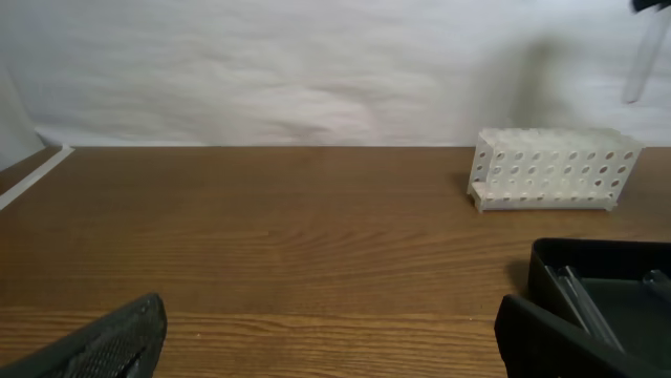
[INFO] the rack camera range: 426 mm.
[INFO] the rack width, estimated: 103 mm.
